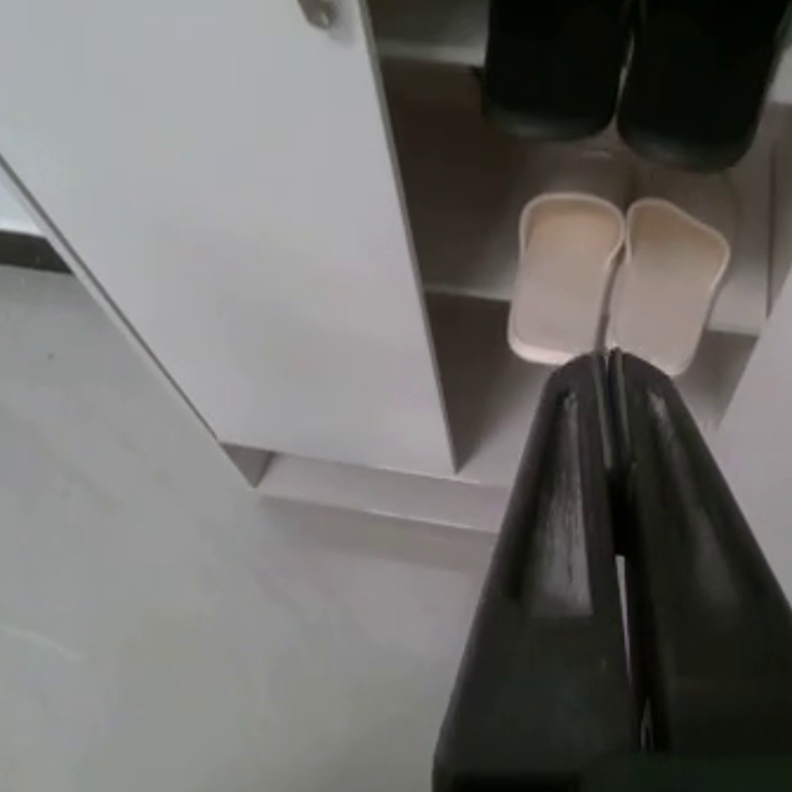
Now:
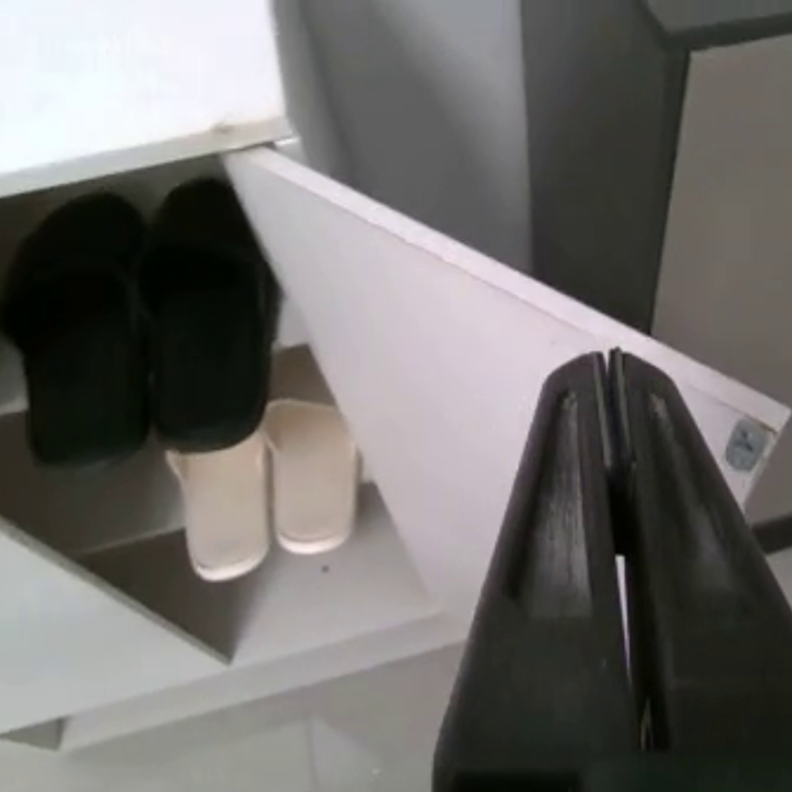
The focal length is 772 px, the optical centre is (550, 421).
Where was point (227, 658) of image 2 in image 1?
[458, 465]
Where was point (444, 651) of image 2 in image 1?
hidden
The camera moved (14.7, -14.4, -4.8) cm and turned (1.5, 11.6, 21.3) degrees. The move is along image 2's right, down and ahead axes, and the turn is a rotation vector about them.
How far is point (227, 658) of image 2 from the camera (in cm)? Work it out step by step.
Same point in image 1: (458, 465)
Lens distortion: small
With the camera's turn undone = (458, 465) rotated by (-1.5, -11.6, -21.3) degrees = (324, 549)
Shift in y = 549 - 658 = -109 px
Pixels from centre = 549 - 421 = 128 px
Depth = (focal length * move down - pixels from centre * move ahead) / shift = (772 * (-14.4) - 128 * (-4.8)) / (-109) = (-11116.8 - (-614.4)) / (-109) = -10502.4 / (-109) = 96.4 cm
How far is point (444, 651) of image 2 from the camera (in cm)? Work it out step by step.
Same point in image 1: hidden, so can't triangulate
Depth: about 115.7 cm
